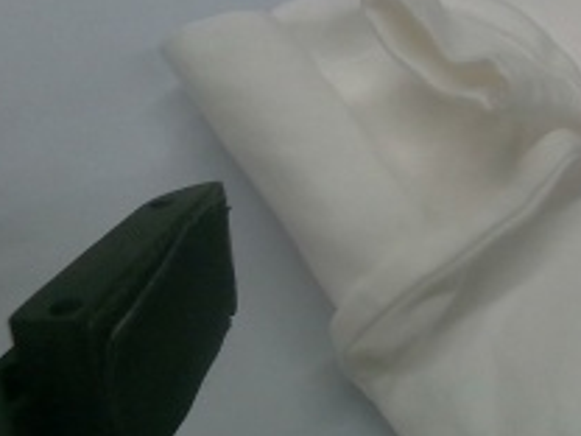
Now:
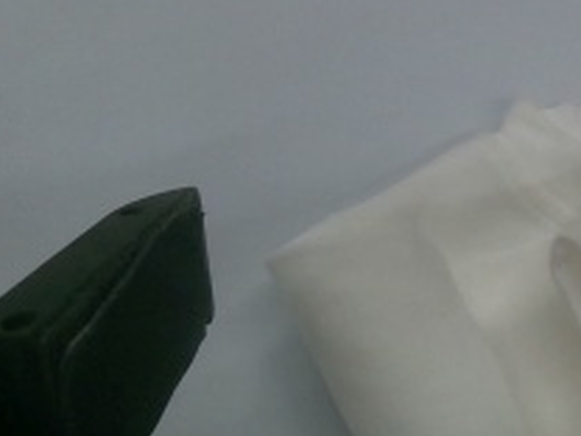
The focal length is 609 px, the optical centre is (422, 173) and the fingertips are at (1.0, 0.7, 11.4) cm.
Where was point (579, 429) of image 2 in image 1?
[426, 160]
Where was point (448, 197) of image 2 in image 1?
[318, 15]
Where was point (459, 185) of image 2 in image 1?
[323, 7]
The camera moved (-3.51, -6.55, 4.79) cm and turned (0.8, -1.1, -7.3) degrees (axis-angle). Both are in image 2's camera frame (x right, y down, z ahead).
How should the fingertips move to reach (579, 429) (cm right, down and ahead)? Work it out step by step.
In image 1: (426, 160)
Lens distortion: small
Without the rotation = (426, 160) rotated by (-0.8, 1.1, 7.3) degrees = (439, 170)
Shift in y = 170 - 429 = -259 px
Pixels from centre = 170 - 173 = -3 px
Depth = (focal length · move down - pixels from centre · move ahead) / shift = (609 · (-6.55) - (-3) · 4.79) / (-259) = (-3988.95 - (-14.37)) / (-259) = -3974.58 / (-259) = 15.3 cm
Right of the camera = (x - centre x) · depth / focal length = (579 - 422) · 15.3 / 609 = 3.9 cm
Down from the camera = (y - centre y) · depth / focal length = (429 - 173) · 15.3 / 609 = 6.4 cm
From the fingertips = (right, down, depth) - fingertips = (3.9, 6.4, 15.3) - (1.0, 0.7, 11.4) = (2.9, 5.7, 3.9) cm
Would closing now pinch that exact spot? no
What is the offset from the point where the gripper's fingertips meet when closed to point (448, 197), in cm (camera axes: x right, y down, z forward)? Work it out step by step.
In image 1: (318, 15)
Lens distortion: small
Without the rotation = (318, 15) rotated by (-0.8, 1.1, 7.3) degrees = (351, 13)
Shift in y = 13 - 197 = -184 px
Pixels from centre = 13 - 173 = -160 px
Depth = (focal length · move down - pixels from centre · move ahead) / shift = (609 · (-6.55) - (-160) · 4.79) / (-184) = (-3988.95 - (-766.4)) / (-184) = -3222.55 / (-184) = 17.5 cm
Right of the camera = (x - centre x) · depth / focal length = (448 - 422) · 17.5 / 609 = 0.7 cm
Down from the camera = (y - centre y) · depth / focal length = (197 - 173) · 17.5 / 609 = 0.7 cm
From the fingertips = (right, down, depth) - fingertips = (0.7, 0.7, 17.5) - (1.0, 0.7, 11.4) = (-0.3, 0.0, 6.1) cm
Would closing now pinch that exact spot? no
